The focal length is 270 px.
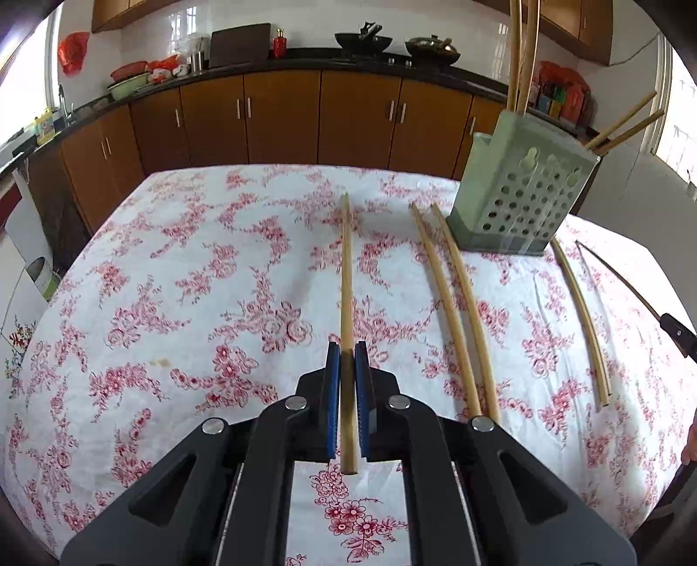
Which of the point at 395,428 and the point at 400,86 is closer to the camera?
the point at 395,428

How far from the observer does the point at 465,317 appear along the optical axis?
187mm

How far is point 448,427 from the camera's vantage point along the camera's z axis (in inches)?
2.50

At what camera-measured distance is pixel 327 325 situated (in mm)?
173

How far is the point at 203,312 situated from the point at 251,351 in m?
0.05

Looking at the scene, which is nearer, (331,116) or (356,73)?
(356,73)

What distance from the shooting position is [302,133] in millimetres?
1160

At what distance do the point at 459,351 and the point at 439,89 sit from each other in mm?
1303

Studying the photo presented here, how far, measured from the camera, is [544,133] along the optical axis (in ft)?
0.47

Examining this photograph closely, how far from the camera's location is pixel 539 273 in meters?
0.23

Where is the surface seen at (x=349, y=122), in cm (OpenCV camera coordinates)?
(0.7, -76.9, 112.1)

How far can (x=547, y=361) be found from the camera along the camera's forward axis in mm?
162

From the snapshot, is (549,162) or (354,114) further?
(354,114)

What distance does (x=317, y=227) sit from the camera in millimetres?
242

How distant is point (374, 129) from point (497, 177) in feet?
3.84

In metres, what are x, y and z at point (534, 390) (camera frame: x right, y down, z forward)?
(0.132, 0.076, 0.146)

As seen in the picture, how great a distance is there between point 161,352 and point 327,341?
11.3 centimetres

